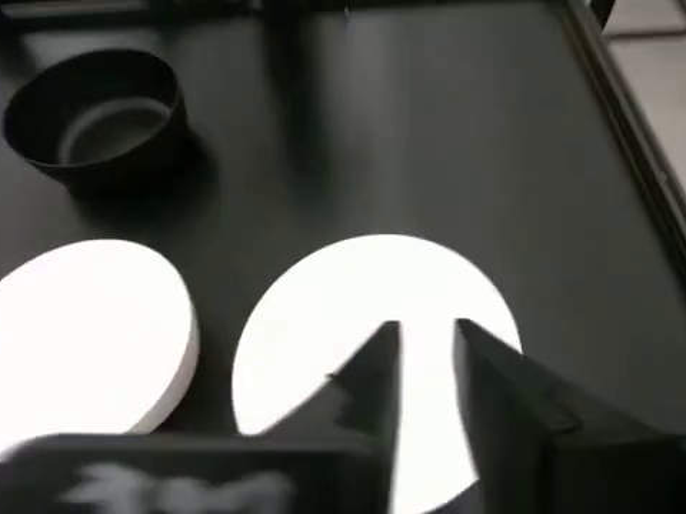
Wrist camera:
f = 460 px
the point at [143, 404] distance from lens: 30.4 centimeters.
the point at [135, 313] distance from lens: 37.3 centimeters.
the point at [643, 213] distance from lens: 40.0 centimeters.
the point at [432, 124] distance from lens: 47.4 centimeters.
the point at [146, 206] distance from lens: 45.3 centimeters.
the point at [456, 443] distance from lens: 25.8 centimeters.
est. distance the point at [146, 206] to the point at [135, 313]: 12.4 centimeters.
